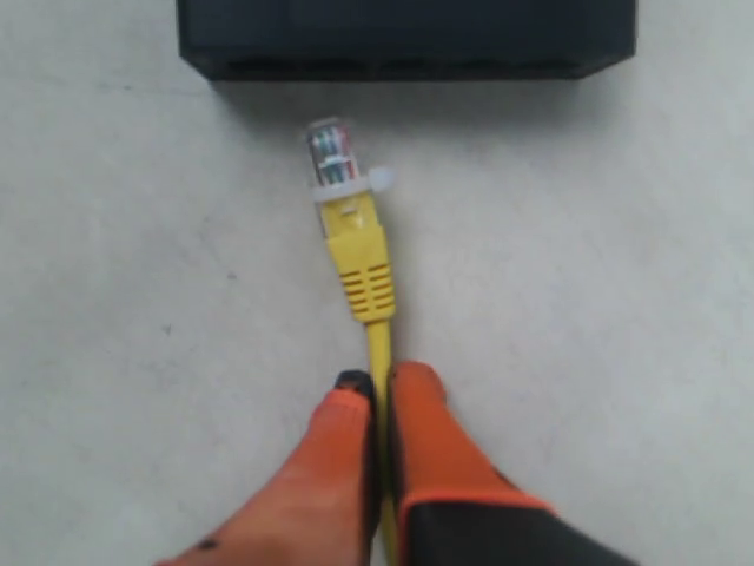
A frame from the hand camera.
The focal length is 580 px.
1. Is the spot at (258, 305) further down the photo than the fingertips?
No.
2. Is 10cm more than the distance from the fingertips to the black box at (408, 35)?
Yes.
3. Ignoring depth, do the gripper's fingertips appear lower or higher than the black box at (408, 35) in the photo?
Lower.
